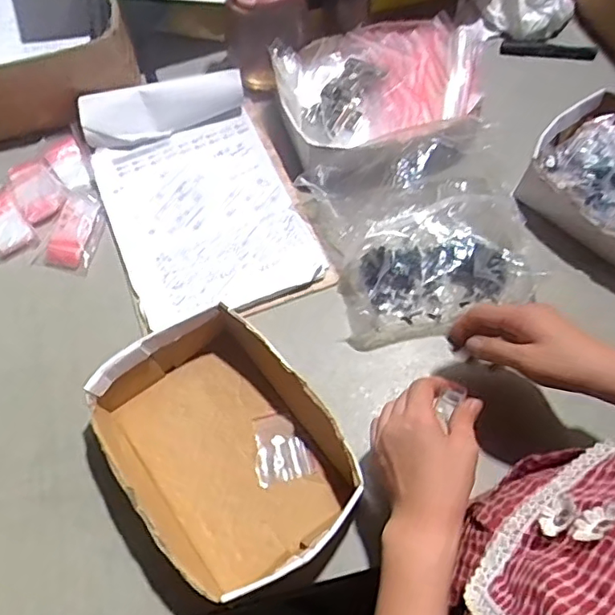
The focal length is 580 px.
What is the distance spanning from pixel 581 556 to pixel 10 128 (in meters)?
0.790

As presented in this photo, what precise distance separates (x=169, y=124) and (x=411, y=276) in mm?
387

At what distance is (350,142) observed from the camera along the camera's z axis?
2.490ft

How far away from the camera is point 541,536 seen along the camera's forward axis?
1.131 ft

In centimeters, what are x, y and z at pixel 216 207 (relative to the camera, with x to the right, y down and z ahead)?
(-11.3, -12.4, 72.2)

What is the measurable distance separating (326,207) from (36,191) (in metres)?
0.352

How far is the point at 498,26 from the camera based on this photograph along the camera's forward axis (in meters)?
0.835

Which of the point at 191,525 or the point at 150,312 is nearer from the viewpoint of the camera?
the point at 191,525

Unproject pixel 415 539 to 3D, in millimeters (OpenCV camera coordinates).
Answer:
(80, 173, 435)

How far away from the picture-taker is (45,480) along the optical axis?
0.580 meters

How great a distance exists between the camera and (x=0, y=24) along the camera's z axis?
751mm

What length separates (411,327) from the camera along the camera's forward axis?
645 millimetres

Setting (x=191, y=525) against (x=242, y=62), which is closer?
(x=191, y=525)

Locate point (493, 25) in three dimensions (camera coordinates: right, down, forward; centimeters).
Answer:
(27.2, -41.3, 85.2)

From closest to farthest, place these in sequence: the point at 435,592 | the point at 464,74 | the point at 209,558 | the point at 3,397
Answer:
1. the point at 435,592
2. the point at 209,558
3. the point at 3,397
4. the point at 464,74

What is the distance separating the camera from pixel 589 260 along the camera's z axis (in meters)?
0.670

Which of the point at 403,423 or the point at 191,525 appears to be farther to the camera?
the point at 191,525

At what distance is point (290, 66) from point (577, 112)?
1.219 ft

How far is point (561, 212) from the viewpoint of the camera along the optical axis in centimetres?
66.0

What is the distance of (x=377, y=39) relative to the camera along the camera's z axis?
2.606 ft

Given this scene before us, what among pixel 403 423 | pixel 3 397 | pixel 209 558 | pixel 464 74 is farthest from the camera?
pixel 464 74

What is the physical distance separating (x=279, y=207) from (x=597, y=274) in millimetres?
382

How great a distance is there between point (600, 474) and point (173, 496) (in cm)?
37.6
